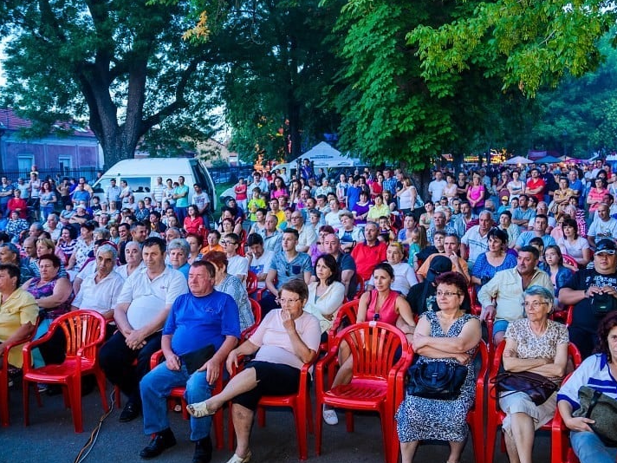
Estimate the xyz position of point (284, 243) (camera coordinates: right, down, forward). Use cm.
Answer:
(-26, 13, 649)

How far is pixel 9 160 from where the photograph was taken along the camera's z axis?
30718 mm

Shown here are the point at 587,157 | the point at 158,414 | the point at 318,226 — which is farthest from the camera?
the point at 587,157

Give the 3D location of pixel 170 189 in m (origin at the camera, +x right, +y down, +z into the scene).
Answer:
(-3.36, -1.03, 14.35)

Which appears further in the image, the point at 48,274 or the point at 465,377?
the point at 48,274

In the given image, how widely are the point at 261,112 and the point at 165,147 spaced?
15.5 feet

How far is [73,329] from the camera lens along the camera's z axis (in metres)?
5.11

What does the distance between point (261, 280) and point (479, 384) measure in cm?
354

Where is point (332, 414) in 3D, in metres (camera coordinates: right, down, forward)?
(0.19, 1.47, 4.61)

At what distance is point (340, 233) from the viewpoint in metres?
9.13

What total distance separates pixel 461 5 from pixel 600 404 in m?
11.5

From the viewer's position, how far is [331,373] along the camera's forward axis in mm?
4813

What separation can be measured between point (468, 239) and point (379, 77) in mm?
6540

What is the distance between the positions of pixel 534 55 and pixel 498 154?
41.3m

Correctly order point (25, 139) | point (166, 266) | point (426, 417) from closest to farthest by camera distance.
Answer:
1. point (426, 417)
2. point (166, 266)
3. point (25, 139)

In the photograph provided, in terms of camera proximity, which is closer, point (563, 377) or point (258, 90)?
point (563, 377)

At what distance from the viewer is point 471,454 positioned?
13.0 feet

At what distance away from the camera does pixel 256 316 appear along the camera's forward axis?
547 cm

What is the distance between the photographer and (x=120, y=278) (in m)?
5.61

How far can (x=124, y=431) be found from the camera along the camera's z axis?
14.9ft

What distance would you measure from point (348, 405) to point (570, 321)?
2125 mm

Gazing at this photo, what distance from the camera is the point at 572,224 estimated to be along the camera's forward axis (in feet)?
22.2

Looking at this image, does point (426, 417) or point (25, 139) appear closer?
point (426, 417)
